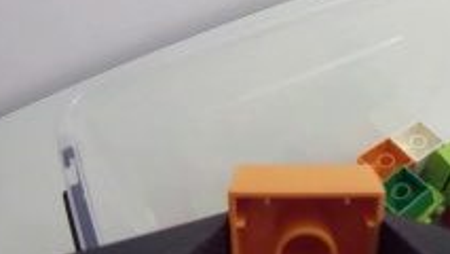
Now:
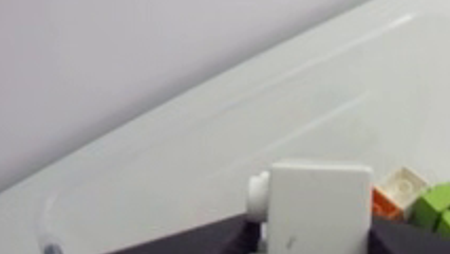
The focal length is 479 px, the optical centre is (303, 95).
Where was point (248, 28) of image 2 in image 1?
out of view
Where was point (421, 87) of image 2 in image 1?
[446, 43]
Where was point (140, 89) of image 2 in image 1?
[154, 28]
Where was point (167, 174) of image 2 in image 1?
[193, 92]
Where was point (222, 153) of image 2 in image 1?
[250, 77]
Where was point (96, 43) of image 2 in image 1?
out of view
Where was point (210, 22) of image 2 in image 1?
out of view
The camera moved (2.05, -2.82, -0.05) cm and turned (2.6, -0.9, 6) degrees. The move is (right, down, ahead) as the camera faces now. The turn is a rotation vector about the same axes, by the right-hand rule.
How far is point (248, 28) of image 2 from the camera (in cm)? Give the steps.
Same point in image 1: out of view, so can't triangulate
Depth ≈ 57.7 cm
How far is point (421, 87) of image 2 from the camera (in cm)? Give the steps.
Same point in image 1: (446, 43)
Lens distortion: too large to triangulate
Depth ≈ 33.6 cm
